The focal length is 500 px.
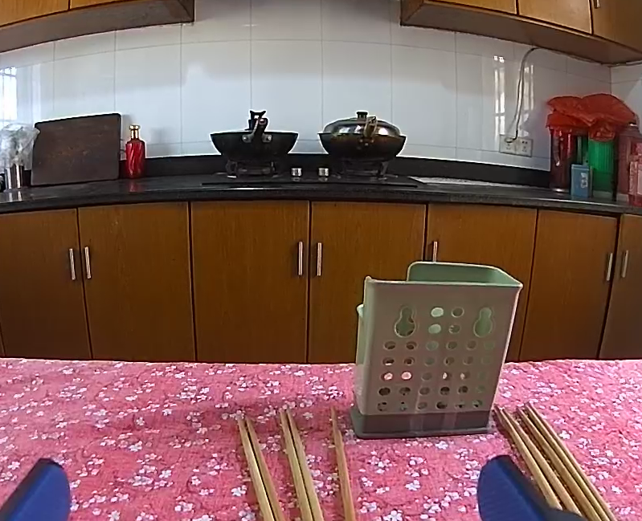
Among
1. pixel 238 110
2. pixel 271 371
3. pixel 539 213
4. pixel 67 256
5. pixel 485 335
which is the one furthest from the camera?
pixel 238 110

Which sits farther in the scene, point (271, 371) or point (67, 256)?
point (67, 256)

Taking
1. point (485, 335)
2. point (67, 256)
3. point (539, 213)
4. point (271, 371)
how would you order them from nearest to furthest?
1. point (485, 335)
2. point (271, 371)
3. point (67, 256)
4. point (539, 213)

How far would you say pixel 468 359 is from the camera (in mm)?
398

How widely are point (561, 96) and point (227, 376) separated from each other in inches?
87.52

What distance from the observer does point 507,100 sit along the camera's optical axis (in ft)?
6.815

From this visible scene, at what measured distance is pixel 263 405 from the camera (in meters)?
0.445

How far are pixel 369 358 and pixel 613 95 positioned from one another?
242.0cm

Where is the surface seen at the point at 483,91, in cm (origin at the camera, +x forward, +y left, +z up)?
(205.9, -73.3, 77.1)

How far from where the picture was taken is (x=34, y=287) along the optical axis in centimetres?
148.8

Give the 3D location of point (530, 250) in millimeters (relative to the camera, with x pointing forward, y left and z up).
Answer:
(1619, -731, 53)

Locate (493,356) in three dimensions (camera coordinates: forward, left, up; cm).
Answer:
(40.0, -14.9, -7.8)

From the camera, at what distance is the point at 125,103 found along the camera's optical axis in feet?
6.357

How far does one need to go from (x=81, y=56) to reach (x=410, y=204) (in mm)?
1547

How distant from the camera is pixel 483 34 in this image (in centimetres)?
197.6

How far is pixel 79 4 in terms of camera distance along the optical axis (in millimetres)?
1497

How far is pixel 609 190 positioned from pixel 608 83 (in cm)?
64.2

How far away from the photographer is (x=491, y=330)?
1.286 feet

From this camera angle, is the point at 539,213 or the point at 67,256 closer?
the point at 67,256

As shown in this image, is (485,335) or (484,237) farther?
(484,237)

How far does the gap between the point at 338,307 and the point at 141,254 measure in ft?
2.159

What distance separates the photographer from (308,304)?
1590 millimetres

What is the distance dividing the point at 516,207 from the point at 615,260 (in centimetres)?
49.4
